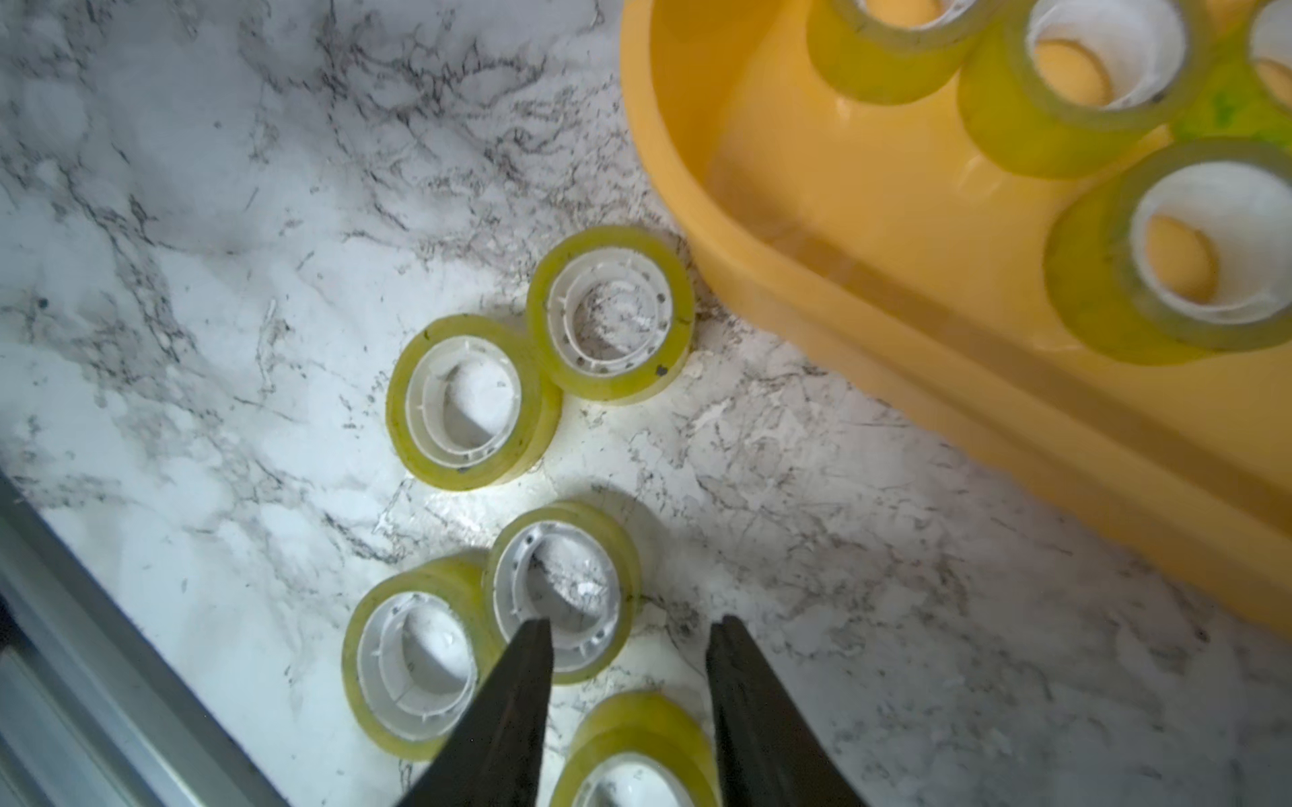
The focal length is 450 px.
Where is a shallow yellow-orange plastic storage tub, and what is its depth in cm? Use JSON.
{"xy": [863, 237], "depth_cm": 13.5}
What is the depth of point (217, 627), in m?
0.153
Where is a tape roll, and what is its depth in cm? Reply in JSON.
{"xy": [612, 276], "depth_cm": 14.0}
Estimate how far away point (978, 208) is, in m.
0.131
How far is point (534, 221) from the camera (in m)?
0.154
